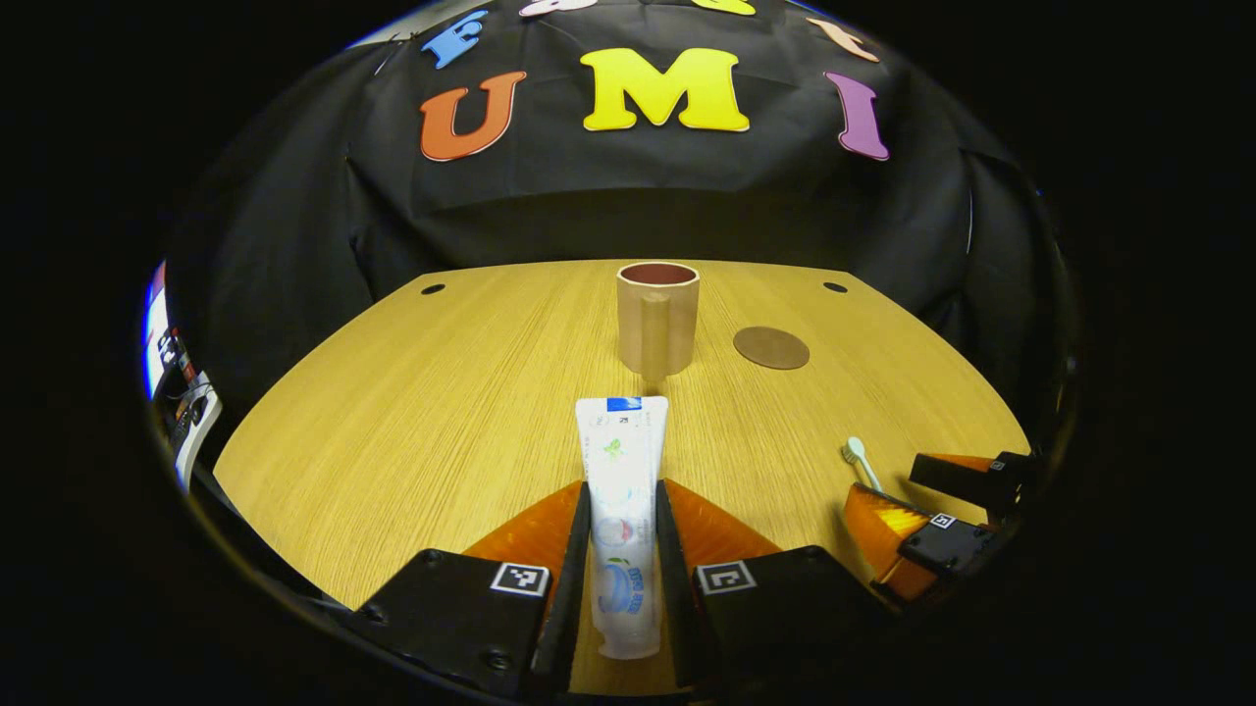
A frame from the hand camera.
the round coaster at pixel (765, 344) or the beige cup at pixel (655, 285) farther away = the round coaster
the beige cup at pixel (655, 285) breadth = 2.6 in
